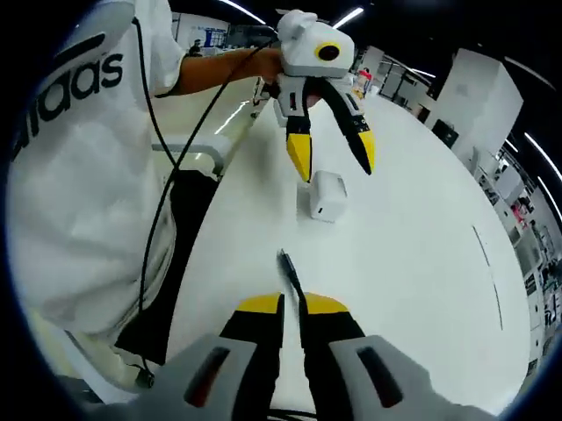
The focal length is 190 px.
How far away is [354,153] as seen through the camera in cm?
19.9

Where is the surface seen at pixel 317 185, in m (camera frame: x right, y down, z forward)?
(0.029, -0.030, 0.195)

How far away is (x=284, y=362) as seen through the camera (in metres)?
0.107

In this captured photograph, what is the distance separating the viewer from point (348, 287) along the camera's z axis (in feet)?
0.523

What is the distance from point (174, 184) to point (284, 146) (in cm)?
22.9

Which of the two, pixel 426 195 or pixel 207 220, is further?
pixel 426 195

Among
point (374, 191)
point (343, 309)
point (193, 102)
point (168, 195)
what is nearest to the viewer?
point (343, 309)

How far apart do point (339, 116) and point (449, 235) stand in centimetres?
29.2

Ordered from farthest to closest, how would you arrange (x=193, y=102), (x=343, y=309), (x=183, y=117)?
(x=193, y=102), (x=183, y=117), (x=343, y=309)

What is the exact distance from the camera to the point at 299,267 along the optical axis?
6.45 inches

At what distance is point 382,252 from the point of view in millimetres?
195

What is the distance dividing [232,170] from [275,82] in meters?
0.126

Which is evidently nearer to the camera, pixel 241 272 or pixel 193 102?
pixel 241 272

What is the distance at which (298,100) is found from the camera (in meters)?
0.174

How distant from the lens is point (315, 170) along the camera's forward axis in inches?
10.40

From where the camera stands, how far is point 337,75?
0.556ft

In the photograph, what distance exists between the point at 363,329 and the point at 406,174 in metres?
0.339

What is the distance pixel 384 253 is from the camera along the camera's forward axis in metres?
0.195

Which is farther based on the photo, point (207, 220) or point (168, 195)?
point (168, 195)

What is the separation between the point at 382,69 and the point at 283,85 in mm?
7112

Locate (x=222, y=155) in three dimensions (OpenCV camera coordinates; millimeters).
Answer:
(-151, -130, 380)

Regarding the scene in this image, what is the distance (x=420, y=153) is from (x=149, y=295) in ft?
2.597

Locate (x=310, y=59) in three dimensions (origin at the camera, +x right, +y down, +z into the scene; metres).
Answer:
(0.021, -0.161, 0.142)
